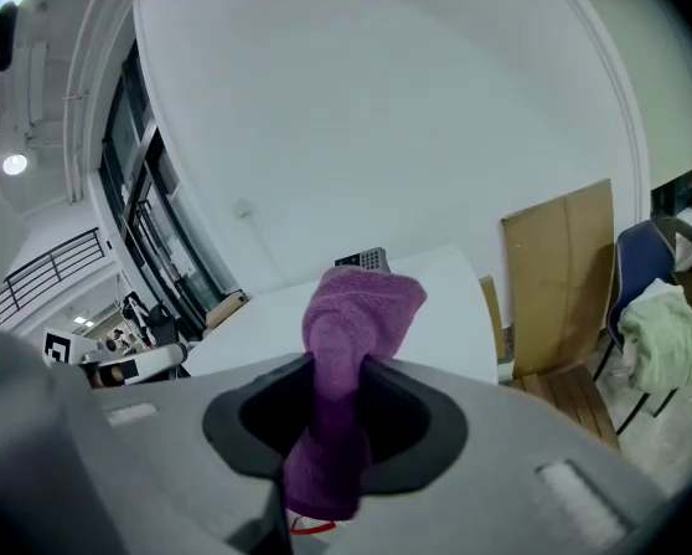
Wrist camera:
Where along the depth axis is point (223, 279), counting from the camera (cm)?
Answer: 178.2
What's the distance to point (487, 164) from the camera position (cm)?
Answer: 51.8
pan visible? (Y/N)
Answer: N
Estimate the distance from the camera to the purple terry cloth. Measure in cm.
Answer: 10.6
